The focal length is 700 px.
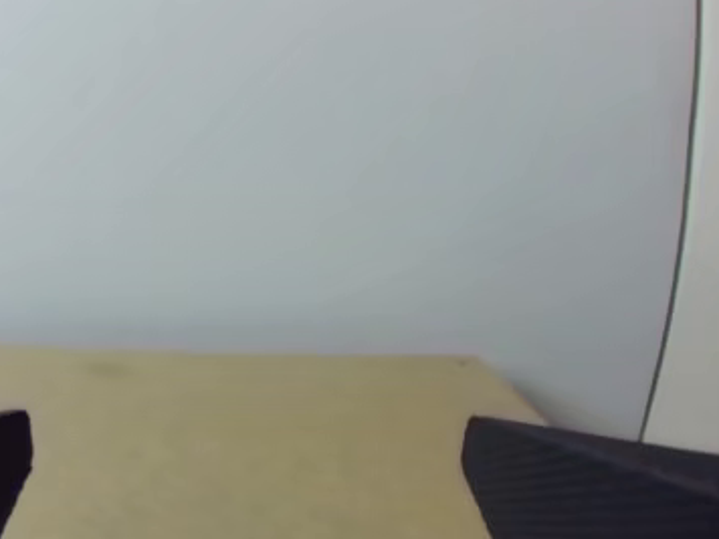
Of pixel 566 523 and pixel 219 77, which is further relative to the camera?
pixel 219 77

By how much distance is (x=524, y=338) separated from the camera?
2.242ft

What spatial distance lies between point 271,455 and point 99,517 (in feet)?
0.382

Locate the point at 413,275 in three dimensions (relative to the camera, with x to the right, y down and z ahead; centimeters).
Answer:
(4.9, 0.6, 63.2)

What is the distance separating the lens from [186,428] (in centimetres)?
42.3

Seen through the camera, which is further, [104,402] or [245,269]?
[245,269]

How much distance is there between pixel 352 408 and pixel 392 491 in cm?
10.7

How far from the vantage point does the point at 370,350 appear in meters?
0.639

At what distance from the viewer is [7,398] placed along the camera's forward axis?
42.4 centimetres

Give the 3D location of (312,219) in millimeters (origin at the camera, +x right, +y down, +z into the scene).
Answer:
(-40, -43, 594)

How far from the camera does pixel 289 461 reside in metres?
0.399

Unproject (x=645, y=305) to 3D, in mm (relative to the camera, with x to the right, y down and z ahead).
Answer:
(316, 40, 719)

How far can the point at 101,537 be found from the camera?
0.300 meters

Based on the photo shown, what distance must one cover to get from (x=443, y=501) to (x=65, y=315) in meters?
0.364

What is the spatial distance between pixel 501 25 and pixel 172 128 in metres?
0.308

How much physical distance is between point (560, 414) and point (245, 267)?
0.380m

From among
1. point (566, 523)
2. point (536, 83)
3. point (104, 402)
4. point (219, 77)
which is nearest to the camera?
point (566, 523)

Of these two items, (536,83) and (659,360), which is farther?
(659,360)

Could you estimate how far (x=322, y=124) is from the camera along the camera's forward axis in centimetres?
57.6

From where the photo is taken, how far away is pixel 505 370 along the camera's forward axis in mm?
687

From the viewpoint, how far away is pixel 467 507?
367mm

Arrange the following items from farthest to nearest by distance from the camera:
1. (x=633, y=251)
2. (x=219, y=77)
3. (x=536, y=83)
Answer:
(x=633, y=251) > (x=536, y=83) > (x=219, y=77)

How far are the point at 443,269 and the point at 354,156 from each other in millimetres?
135
